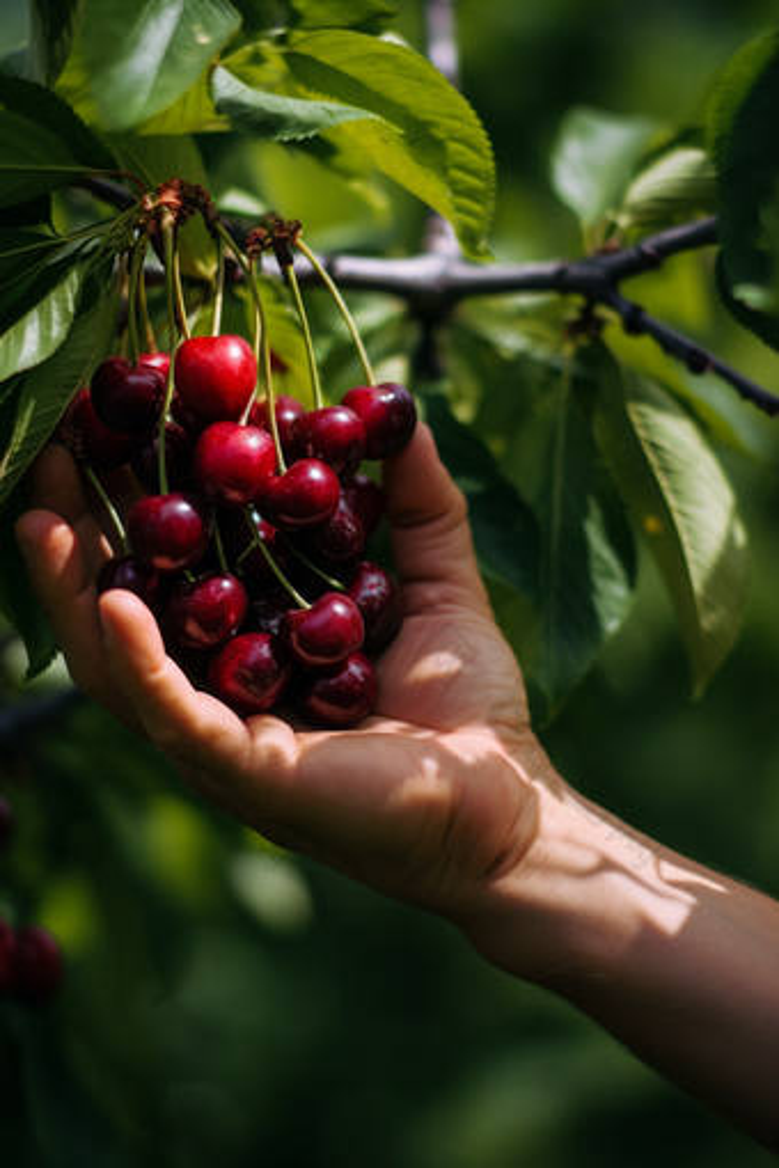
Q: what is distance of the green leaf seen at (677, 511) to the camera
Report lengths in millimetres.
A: 398 mm
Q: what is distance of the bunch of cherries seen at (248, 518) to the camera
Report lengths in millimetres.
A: 318 mm
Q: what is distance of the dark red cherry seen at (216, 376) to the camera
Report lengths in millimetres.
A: 302 mm
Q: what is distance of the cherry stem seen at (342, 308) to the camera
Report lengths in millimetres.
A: 333 mm
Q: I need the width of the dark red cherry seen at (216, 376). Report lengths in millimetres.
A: 20 mm
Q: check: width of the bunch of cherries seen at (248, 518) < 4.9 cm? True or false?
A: False
